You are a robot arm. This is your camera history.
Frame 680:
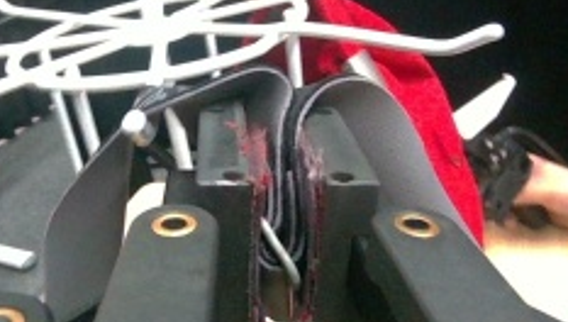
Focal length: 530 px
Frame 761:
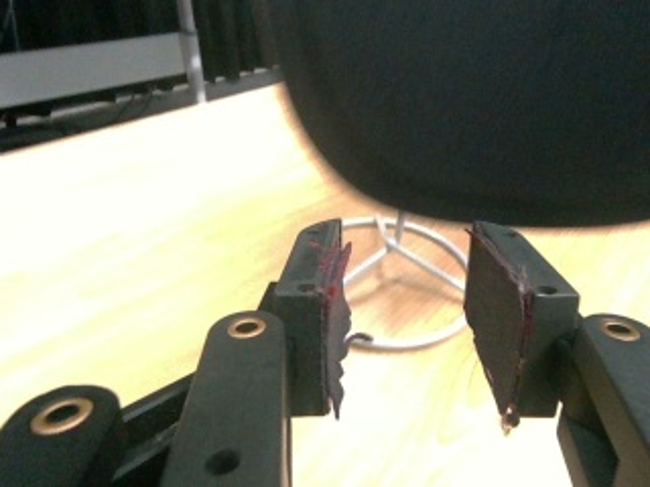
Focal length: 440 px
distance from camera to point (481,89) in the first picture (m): 1.36
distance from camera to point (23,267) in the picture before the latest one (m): 1.66
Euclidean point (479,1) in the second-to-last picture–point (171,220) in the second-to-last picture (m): 1.31
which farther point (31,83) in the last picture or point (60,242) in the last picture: point (31,83) in the last picture
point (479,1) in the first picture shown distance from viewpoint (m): 1.25
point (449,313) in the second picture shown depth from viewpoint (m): 0.29
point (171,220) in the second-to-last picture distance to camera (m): 0.07
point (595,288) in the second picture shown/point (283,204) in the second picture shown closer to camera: point (595,288) in the second picture shown
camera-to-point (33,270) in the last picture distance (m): 0.32
